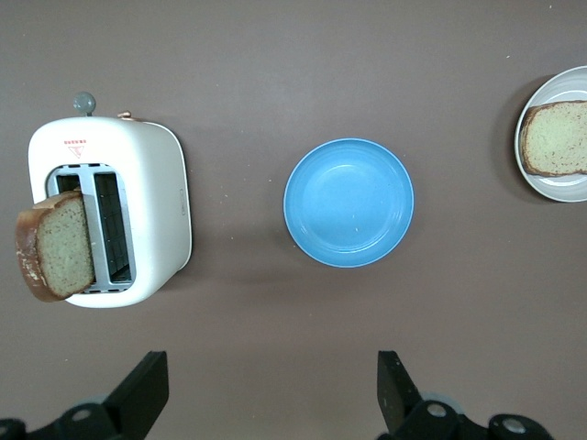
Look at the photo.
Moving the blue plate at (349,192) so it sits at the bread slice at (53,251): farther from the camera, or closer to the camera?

closer

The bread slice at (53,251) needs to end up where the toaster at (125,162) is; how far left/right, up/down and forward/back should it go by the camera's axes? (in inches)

2.2 to the right / 3.7 up / 1.4 forward

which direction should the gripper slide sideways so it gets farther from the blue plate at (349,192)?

left

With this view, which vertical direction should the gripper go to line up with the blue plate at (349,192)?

up

